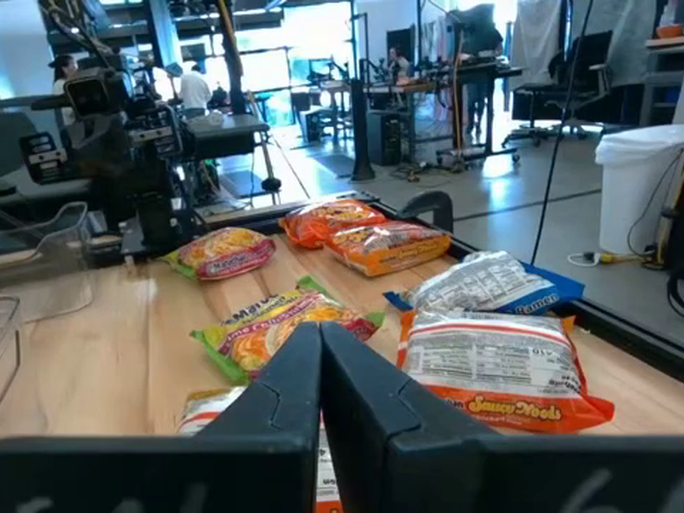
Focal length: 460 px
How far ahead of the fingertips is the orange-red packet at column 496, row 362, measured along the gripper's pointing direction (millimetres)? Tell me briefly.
Approx. 180mm.

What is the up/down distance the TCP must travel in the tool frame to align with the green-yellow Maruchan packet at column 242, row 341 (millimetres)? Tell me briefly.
Approximately 153mm down.

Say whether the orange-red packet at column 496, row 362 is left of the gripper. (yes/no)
No

